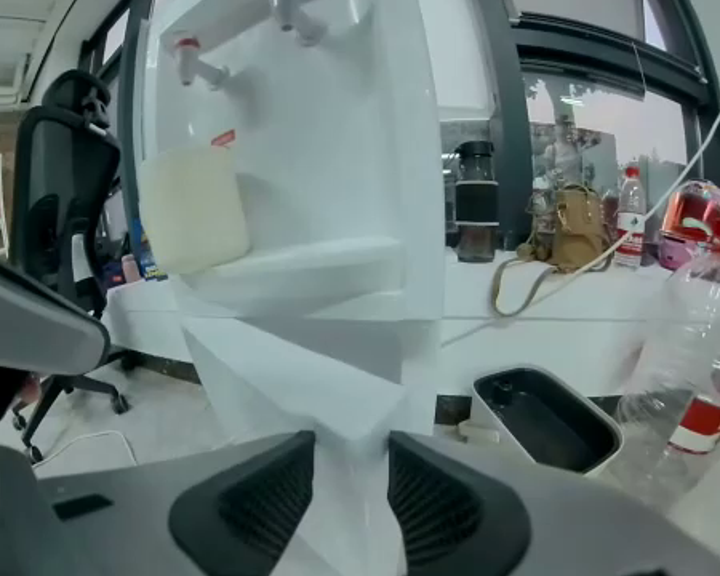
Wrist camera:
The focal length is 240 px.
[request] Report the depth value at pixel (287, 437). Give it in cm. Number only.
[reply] 9.0
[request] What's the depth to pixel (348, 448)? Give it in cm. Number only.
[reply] 9.3
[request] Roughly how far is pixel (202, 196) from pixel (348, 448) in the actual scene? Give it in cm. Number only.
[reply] 19.2
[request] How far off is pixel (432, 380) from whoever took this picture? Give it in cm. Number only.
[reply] 23.1
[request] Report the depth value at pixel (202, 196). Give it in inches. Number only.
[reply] 6.2
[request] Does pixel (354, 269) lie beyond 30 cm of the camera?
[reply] No
